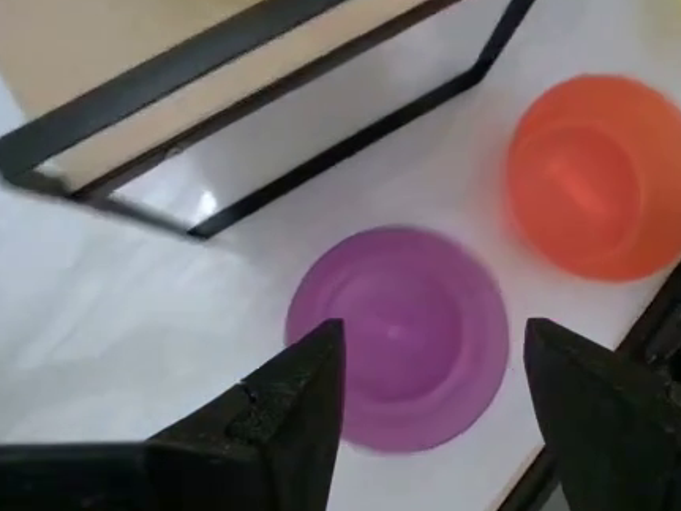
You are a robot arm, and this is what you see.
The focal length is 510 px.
Depth of the surface at (422, 277) from the viewer?
Answer: I'd say 32.4 centimetres.
How much distance separates the camera from the surface at (490, 264)?
Answer: Close to 32.6 centimetres.
distance camera the surface at (285, 318)
Answer: I'd estimate 32.9 centimetres.
Is the surface at (522, 291) or the surface at (536, 370) the nearer one?
Answer: Should be the surface at (536, 370).
Tell me how far into the scene the surface at (283, 287) sits, measured from the camera.
Answer: Maybe 32.6 centimetres.
In this photo, does the surface at (648, 177) lie less than 46 centimetres from the point the shot was taken from? True or false?
Answer: True.
